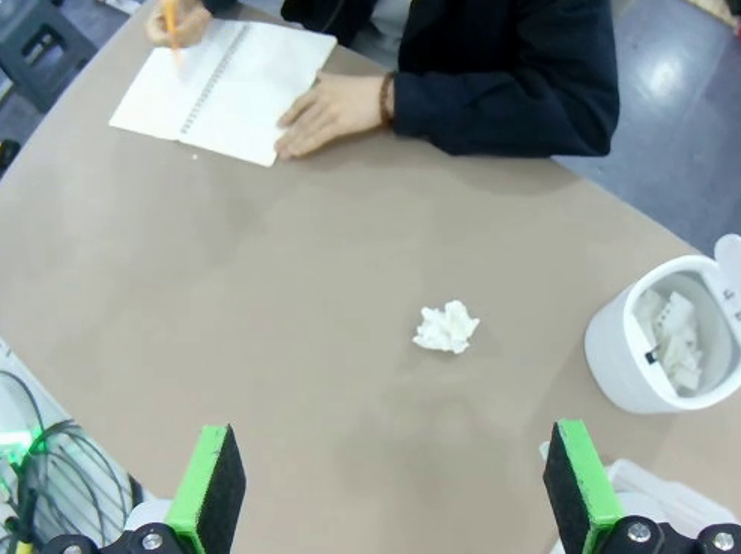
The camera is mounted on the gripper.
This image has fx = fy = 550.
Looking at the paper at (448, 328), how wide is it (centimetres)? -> 5.6
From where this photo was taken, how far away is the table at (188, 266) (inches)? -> 23.8
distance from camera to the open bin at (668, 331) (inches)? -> 20.9
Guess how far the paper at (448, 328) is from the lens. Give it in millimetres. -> 588
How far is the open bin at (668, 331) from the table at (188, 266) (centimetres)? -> 54.4
